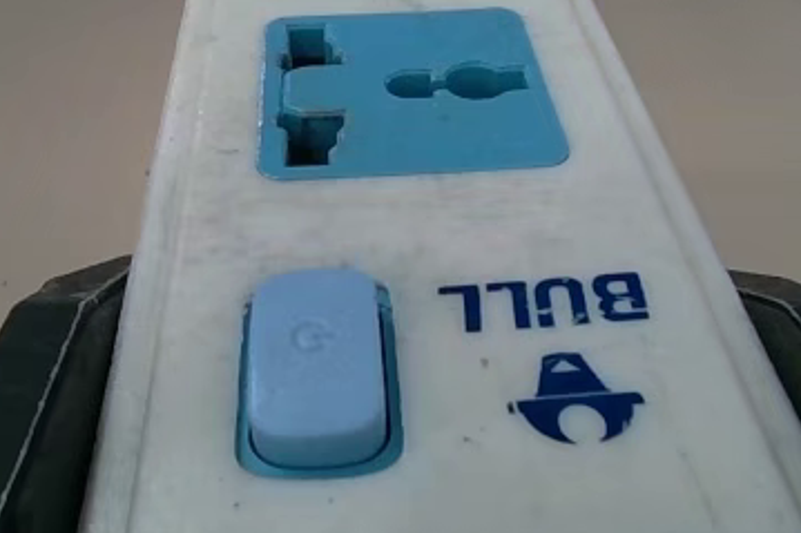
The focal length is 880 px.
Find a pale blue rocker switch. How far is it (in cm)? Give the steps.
Position in the image: (313, 366)
Edges: (243, 374), (385, 364)
Span in pixels = √((385 - 243)² + (374 - 364)²) = 142 px
Physical span ≈ 1.1 cm
Depth = focal length · physical span / span in pixels = 880 · 1.1 / 142 = 6.8 cm
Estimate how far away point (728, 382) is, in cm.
6.7
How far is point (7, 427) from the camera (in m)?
0.063
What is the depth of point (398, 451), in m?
0.064
